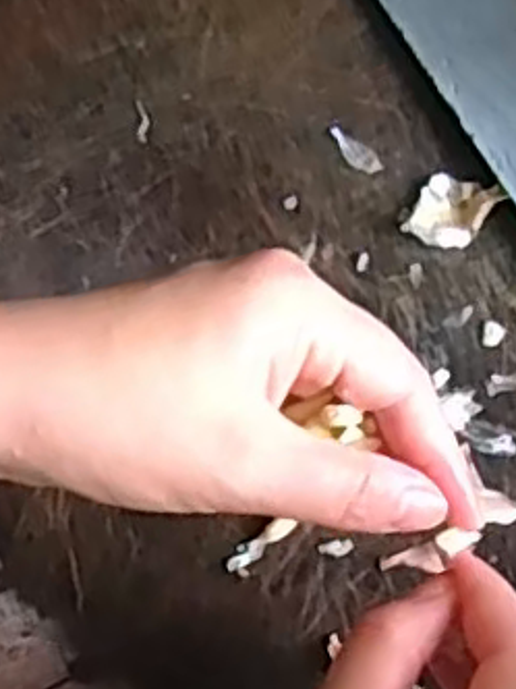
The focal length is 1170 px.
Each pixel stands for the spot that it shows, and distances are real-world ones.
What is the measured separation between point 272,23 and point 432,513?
0.208 meters

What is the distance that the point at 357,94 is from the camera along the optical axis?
0.405m

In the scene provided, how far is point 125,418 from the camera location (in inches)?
9.84

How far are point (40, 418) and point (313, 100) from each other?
7.65 inches

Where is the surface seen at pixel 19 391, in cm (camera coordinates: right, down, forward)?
(-5.0, 1.0, 25.0)

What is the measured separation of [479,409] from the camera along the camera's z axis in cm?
36.8

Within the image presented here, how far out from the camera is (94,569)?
367 mm

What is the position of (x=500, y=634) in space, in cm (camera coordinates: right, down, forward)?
(5.5, 6.5, 25.6)

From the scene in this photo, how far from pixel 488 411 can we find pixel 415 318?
0.039m

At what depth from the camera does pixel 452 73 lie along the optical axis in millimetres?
395

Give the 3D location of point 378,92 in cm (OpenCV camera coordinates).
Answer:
(4.1, -8.4, 40.5)

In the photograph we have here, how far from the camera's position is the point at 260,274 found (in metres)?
0.265

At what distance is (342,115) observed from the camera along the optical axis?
1.326ft

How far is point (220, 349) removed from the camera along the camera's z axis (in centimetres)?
25.6

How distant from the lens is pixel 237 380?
25.5 centimetres
